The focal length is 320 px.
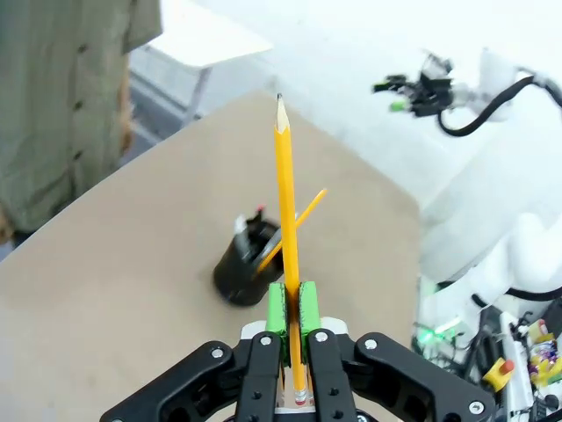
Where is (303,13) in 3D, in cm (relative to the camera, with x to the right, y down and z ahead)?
(12.4, -107.3, 146.6)

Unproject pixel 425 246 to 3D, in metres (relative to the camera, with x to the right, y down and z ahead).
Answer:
(0.961, 0.209, 1.956)

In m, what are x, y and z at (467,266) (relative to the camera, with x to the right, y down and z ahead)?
(1.285, 0.356, 1.909)

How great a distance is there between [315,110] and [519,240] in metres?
1.377

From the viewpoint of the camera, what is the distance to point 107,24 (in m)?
0.387

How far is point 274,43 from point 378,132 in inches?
30.29

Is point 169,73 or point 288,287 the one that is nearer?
point 288,287

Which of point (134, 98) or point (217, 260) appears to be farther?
point (134, 98)

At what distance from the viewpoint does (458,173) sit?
1.612 m

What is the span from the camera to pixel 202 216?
1.625 feet

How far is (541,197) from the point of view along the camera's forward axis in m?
1.457

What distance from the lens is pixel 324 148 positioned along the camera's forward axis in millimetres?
822

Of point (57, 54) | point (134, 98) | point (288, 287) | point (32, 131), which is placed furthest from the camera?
point (134, 98)

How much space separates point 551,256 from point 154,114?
2.242 m

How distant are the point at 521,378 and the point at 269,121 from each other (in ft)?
3.361

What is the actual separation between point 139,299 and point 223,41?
100.3 cm

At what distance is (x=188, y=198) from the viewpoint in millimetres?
506

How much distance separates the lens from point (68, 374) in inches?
10.33

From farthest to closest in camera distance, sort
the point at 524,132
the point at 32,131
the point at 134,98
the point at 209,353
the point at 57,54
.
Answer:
the point at 134,98 > the point at 524,132 > the point at 32,131 > the point at 57,54 > the point at 209,353

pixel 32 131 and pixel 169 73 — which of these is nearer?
pixel 32 131

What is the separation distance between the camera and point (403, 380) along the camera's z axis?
0.275 feet

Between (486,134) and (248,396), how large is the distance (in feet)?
5.975

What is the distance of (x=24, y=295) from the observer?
28.5 centimetres
